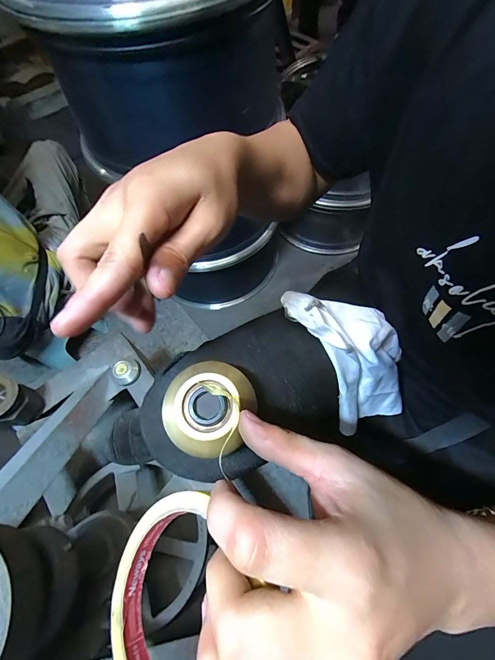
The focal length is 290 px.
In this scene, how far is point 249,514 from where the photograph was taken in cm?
11.3

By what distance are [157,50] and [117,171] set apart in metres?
0.263

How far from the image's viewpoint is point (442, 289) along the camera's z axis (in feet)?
0.826

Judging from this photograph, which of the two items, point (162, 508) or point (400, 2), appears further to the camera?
point (400, 2)

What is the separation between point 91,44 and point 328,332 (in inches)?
20.26

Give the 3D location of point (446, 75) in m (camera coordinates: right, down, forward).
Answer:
(0.134, -0.171, 0.195)

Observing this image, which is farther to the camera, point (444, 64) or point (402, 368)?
point (402, 368)

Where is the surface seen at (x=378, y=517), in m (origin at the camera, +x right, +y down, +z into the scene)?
(0.058, 0.083, 0.129)

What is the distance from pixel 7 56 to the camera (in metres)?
1.578

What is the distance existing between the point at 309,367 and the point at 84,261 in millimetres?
194

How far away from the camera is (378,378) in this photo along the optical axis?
1.032 ft

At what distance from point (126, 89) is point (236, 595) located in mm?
635

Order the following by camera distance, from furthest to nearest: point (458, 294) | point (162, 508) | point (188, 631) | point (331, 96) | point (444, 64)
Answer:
1. point (188, 631)
2. point (331, 96)
3. point (458, 294)
4. point (444, 64)
5. point (162, 508)

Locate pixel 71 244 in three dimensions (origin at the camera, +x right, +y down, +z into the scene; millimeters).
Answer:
(-96, -47, 158)

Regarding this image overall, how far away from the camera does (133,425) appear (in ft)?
1.819

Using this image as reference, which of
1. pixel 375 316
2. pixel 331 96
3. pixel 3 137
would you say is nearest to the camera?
pixel 331 96

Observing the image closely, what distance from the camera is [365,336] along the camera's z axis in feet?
1.029

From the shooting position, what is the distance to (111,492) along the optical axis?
0.805m

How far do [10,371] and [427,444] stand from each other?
1.157 meters

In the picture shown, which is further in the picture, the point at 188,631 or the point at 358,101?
the point at 188,631

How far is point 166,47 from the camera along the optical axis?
16.10 inches

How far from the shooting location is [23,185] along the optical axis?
75.2 cm

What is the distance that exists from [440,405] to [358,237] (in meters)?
0.851
